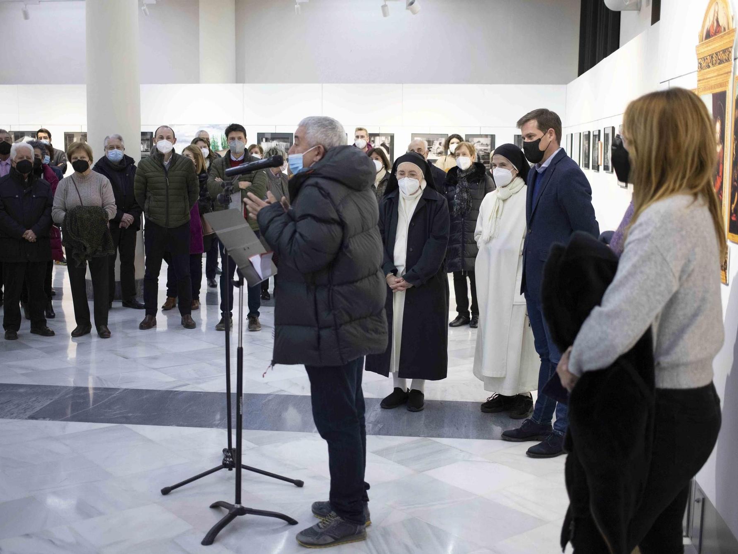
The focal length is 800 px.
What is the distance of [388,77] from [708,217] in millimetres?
15933

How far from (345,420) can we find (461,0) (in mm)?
15332

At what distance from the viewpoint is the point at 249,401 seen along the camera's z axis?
5.93 meters

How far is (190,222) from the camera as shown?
9.07m

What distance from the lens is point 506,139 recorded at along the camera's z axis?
15.5 m

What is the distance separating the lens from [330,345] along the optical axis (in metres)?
3.39

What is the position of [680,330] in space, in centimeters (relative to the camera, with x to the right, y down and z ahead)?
(89, 15, 231)

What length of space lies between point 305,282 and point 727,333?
177cm

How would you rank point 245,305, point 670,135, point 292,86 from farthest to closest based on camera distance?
1. point 292,86
2. point 245,305
3. point 670,135

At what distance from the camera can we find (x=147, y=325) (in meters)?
8.49

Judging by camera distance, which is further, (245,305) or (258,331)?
(245,305)

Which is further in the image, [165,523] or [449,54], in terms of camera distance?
[449,54]

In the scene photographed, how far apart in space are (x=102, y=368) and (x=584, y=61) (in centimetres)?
1254

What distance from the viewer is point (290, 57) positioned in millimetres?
17784

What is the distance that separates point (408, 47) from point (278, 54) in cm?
288

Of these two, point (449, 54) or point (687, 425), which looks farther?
point (449, 54)

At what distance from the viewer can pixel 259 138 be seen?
616 inches

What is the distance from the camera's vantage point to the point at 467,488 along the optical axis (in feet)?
14.3

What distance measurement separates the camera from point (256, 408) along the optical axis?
5.75 meters

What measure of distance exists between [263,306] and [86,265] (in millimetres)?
2579

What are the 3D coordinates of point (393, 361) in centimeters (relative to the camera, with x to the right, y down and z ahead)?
(17, 60, 569)

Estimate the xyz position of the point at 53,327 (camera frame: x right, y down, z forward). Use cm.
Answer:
(-335, 54, 847)

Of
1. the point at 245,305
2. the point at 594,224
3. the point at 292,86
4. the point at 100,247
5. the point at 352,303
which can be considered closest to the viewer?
the point at 352,303
